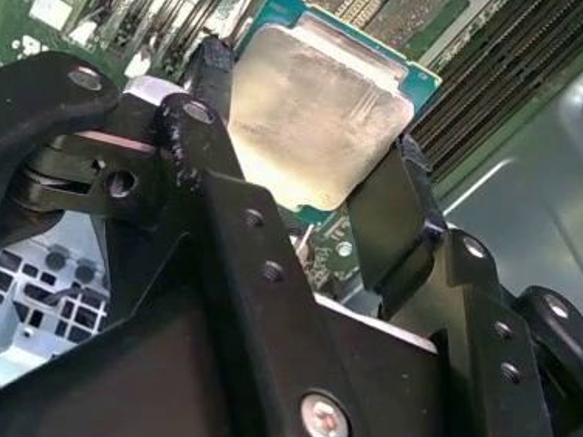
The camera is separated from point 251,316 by 2.8 inches.
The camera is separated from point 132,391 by 2.5 inches.
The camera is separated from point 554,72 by 9.5 inches.
